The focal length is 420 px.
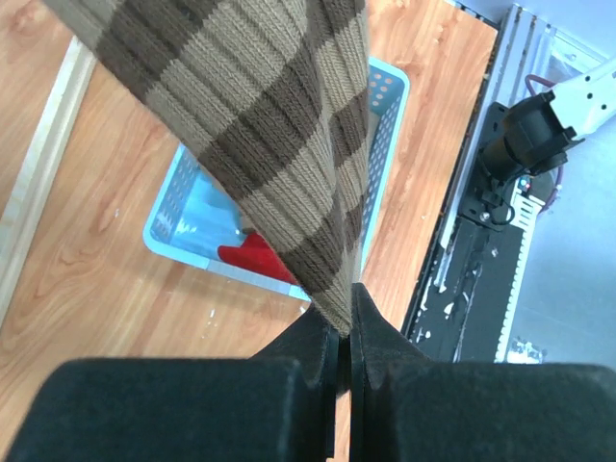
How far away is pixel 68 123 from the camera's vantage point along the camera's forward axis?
19.19 inches

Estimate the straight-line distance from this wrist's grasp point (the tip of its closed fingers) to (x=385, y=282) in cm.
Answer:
37.4

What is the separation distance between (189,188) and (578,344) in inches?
21.60

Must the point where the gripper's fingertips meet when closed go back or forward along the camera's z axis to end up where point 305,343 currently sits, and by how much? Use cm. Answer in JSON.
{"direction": "back", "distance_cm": 6.0}

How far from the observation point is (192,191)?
1.619 feet

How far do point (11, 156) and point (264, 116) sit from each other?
1.665 ft

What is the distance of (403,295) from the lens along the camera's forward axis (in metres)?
0.510

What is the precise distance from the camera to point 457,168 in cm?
57.9

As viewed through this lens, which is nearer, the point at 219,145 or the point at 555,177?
the point at 219,145

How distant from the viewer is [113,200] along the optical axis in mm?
479

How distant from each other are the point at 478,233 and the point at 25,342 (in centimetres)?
53.3

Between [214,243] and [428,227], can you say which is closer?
[214,243]

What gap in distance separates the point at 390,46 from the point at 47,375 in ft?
1.919

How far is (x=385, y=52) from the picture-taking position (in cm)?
60.0

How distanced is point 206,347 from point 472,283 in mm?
337

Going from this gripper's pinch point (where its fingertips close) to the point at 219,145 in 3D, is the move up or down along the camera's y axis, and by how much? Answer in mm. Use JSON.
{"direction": "up", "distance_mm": 35}

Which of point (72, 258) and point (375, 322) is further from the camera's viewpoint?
point (72, 258)

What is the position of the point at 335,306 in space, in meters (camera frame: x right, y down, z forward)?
(0.007, 0.018, 0.096)

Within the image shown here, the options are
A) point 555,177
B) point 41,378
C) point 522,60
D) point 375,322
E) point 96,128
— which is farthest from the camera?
point 522,60

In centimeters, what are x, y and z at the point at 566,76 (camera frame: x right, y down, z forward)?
(43.8, -26.3, 66.1)

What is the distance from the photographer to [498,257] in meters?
0.544

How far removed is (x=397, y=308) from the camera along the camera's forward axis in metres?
0.505

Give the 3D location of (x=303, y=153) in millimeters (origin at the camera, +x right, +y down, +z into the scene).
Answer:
(-1, -15, 79)

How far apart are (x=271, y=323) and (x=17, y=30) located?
0.445m

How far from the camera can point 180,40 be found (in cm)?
6.5

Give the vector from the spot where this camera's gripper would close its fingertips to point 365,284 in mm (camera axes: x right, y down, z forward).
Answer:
(56, 45, 356)

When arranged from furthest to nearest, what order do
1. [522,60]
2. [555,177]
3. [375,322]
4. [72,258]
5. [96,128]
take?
[522,60] > [555,177] > [96,128] > [72,258] > [375,322]
